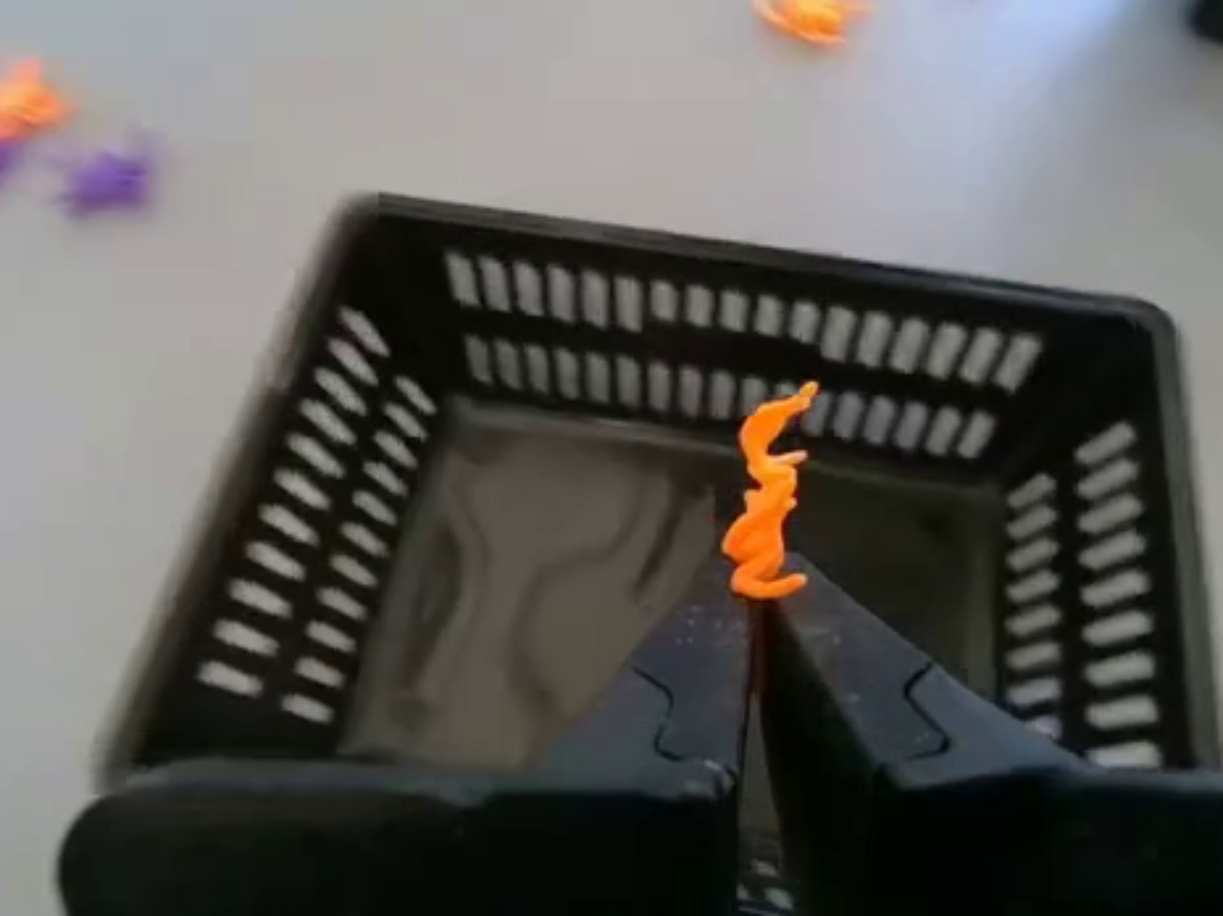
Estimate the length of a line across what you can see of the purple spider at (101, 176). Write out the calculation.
Physical size ~ 2.3 cm
Edge pixels: (67, 182), (150, 168)
Size in pixels = sqrt((150 - 67)**2 + (182 - 168)**2) = 84 px
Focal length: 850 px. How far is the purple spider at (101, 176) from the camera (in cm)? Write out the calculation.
Distance = focal length * physical size / size in pixels = 850 * 2.3 / 84 = 23.3 cm
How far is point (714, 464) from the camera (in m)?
0.195
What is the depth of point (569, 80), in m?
0.252
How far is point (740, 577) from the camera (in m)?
0.098
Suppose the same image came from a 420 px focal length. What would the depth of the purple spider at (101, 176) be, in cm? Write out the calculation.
Distance = focal length * physical size / size in pixels = 420 * 2.3 / 84 = 11.5 cm
